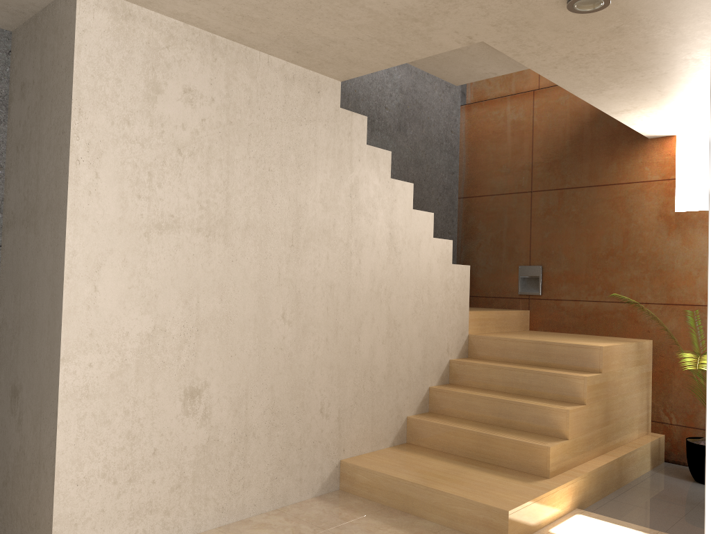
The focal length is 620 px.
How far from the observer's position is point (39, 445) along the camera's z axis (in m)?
2.68

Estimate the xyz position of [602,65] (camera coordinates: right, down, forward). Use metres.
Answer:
(1.36, -1.10, 3.38)

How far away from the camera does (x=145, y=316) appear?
2846 millimetres

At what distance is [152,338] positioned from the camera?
2.87 metres

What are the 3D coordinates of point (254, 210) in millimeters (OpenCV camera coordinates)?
(-542, -304, 3303)

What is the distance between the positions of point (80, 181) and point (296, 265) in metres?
1.27

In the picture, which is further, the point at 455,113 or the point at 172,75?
the point at 455,113

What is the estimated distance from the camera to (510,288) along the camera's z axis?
5701 millimetres

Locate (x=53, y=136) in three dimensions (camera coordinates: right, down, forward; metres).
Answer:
(-1.34, -0.58, 2.73)

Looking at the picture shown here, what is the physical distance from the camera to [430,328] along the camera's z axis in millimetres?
4461

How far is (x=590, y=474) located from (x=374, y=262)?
185 centimetres

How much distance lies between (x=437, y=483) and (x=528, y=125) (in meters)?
3.55

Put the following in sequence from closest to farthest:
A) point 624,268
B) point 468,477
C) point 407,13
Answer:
point 407,13 → point 468,477 → point 624,268

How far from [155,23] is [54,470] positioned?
6.66 feet

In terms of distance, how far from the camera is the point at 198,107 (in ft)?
10.0

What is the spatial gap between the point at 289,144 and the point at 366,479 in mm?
1999

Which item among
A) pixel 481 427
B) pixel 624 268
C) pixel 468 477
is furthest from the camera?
pixel 624 268

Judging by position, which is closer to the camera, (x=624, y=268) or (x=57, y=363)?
(x=57, y=363)

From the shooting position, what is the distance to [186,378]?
9.85 ft

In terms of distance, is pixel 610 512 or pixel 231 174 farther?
pixel 610 512

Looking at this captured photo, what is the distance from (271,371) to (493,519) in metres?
1.37

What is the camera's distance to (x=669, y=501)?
3.83 m

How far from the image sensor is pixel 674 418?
15.4 feet
